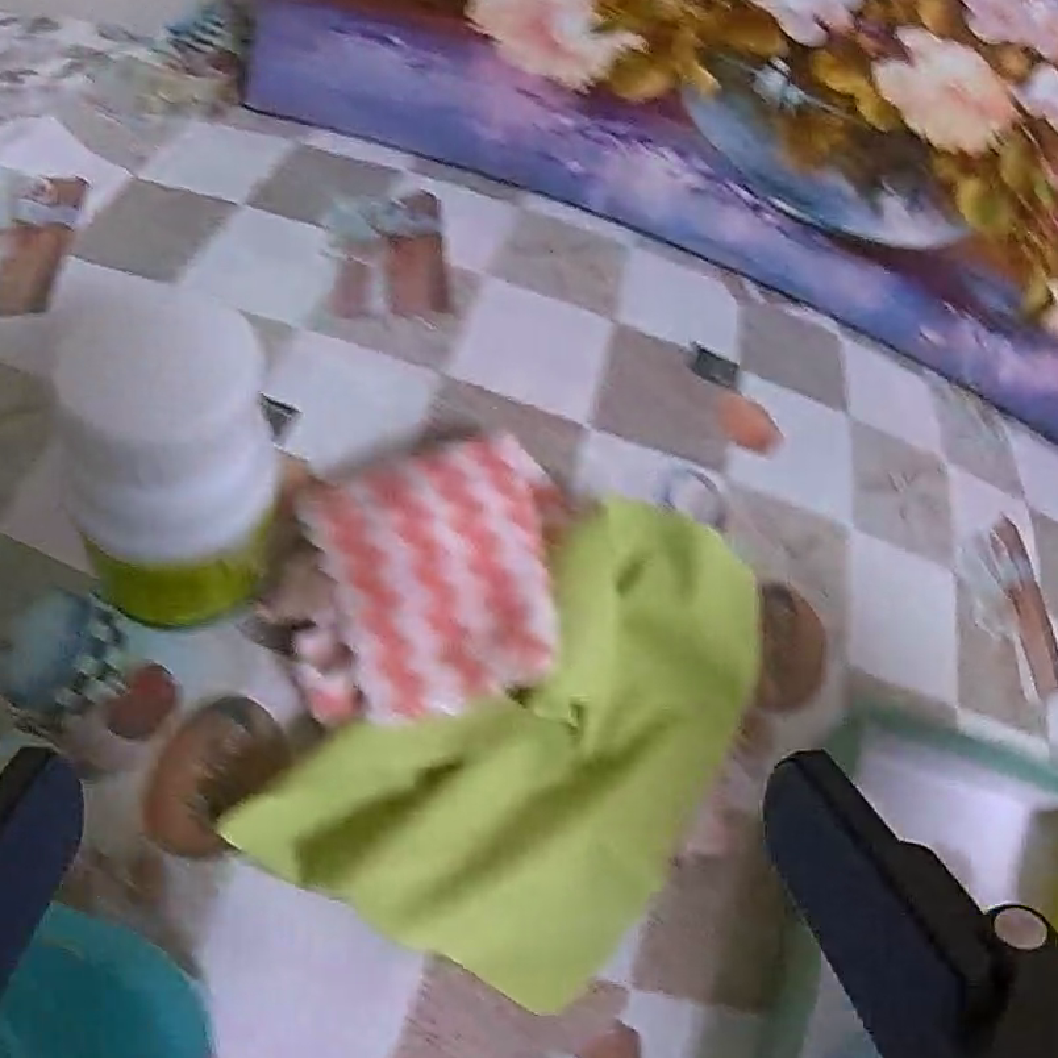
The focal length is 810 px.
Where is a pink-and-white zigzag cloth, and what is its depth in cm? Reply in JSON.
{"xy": [434, 569], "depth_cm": 23.4}
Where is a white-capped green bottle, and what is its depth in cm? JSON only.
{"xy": [171, 463], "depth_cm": 17.3}
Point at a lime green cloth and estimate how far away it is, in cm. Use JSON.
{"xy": [527, 779], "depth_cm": 22.8}
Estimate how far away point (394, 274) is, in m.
0.352
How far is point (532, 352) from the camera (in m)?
0.338
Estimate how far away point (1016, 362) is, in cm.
36.7
